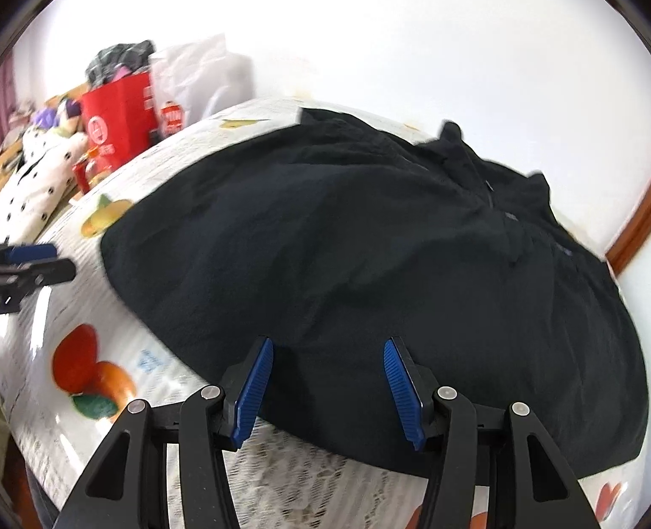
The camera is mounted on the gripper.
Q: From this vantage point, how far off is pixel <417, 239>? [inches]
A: 6.9
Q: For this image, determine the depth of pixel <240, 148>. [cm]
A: 21.4
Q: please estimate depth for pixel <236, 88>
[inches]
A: 19.3
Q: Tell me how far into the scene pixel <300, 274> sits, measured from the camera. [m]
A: 0.143
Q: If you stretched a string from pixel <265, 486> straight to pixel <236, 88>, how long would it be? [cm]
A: 68.6
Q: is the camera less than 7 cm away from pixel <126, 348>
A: No
